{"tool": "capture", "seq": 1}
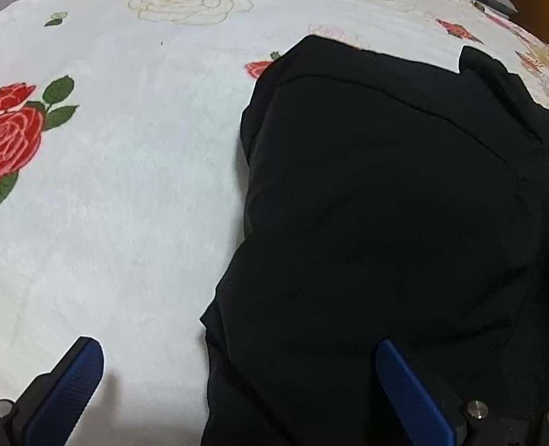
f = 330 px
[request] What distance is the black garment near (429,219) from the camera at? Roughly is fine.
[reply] The camera is 11 cm from the black garment near (429,219).
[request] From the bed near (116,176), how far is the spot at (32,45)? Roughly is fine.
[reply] My estimate is 28 cm.
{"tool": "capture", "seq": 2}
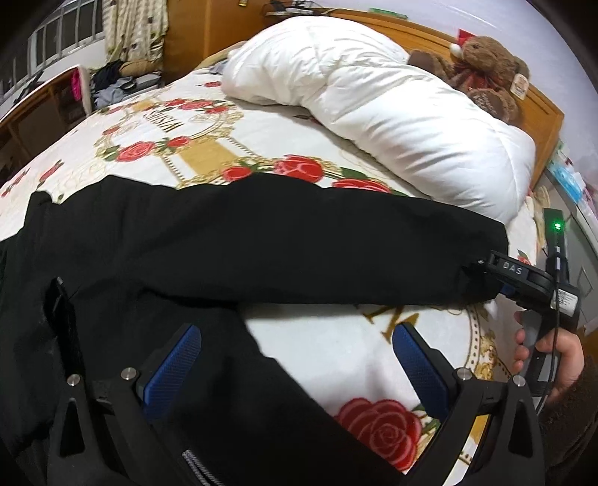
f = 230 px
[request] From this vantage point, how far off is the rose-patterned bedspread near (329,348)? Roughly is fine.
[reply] Somewhere near 20 cm.
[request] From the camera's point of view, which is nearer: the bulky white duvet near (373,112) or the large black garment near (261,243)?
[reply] The large black garment is closer.
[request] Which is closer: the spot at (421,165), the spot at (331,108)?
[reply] The spot at (421,165), by the look of it.
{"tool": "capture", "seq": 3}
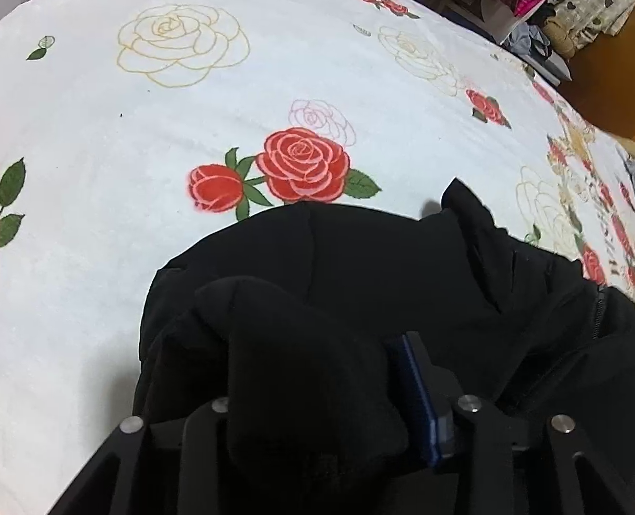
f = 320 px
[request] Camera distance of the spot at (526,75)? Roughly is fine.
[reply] The depth is 68 cm.
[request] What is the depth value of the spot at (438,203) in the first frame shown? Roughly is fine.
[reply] 12 cm.
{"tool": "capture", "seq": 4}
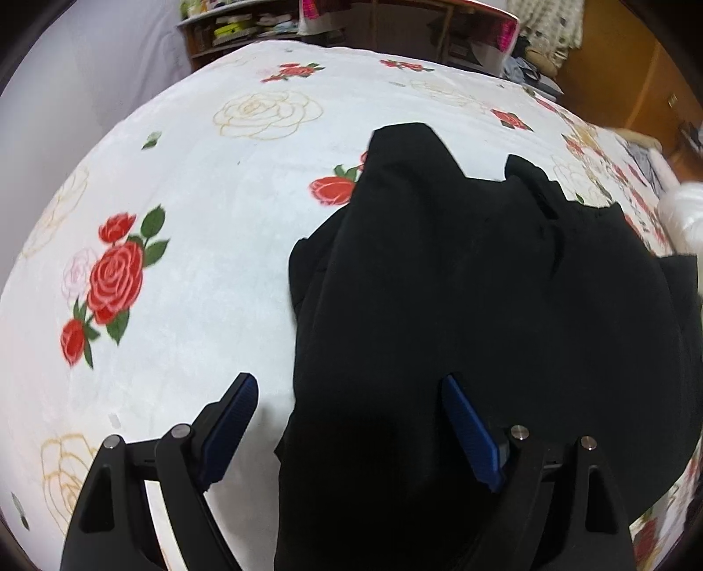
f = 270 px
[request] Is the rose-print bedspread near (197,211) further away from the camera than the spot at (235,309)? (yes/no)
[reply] yes
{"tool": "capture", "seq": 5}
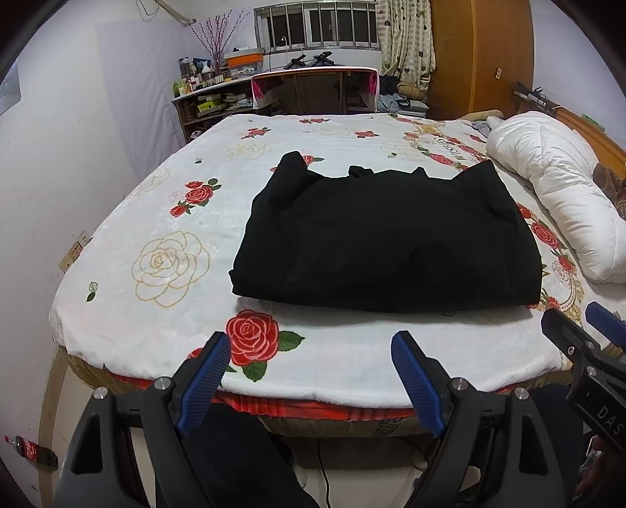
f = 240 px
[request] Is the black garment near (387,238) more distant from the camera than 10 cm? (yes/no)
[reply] yes
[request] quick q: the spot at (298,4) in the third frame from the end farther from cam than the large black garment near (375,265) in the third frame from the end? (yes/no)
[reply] yes
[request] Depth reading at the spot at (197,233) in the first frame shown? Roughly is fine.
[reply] Somewhere near 18 cm.
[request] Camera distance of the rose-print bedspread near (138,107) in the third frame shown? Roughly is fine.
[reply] Maybe 26 cm.
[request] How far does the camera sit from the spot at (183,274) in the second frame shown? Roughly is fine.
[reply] Looks like 17 cm.
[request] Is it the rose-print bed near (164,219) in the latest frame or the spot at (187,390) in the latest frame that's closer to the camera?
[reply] The spot at (187,390) in the latest frame.
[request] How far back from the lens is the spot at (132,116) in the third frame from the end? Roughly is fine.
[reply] The camera is 25 cm from the spot at (132,116) in the third frame from the end.
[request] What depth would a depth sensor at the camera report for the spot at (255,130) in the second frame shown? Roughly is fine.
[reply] 44 cm.
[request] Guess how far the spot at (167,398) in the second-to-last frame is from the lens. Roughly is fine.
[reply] The camera is 17 cm from the spot at (167,398) in the second-to-last frame.
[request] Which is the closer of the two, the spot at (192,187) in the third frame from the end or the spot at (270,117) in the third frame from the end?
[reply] I'd say the spot at (192,187) in the third frame from the end.
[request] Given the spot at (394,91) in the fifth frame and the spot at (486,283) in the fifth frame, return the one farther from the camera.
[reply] That's the spot at (394,91) in the fifth frame.
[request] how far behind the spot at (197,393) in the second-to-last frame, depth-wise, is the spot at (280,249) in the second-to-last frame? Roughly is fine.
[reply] by 6 cm
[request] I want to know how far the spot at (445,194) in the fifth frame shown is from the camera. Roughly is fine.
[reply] The spot at (445,194) in the fifth frame shown sits about 37 cm away.
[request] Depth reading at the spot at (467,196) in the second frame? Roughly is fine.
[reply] I'd estimate 26 cm.
